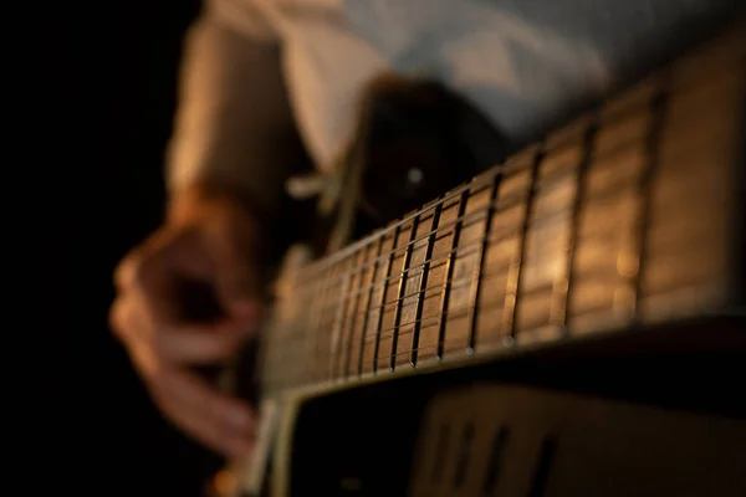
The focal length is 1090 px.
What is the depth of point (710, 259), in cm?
40.5
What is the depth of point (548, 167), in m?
0.464
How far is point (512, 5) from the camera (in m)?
0.632
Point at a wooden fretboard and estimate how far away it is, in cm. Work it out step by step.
Pixel: (540, 239)
Edge pixels: (264, 373), (741, 142)
Apparent size = √((741 - 264)² + (373 - 142)²) = 530 px
Actual size ≈ 22.0 cm
Distance from the camera = focal length × actual size / apparent size = 1090 × 22.0 / 530 = 45.2 cm
